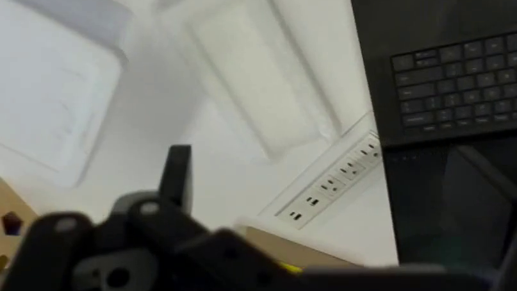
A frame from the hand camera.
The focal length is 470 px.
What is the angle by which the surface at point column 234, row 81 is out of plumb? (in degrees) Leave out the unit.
89
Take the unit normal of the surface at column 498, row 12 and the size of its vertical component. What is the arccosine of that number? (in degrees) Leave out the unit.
2
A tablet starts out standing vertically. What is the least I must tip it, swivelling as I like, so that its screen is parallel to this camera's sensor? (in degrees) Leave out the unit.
51
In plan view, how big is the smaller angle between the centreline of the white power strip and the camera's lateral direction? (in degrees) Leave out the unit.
55
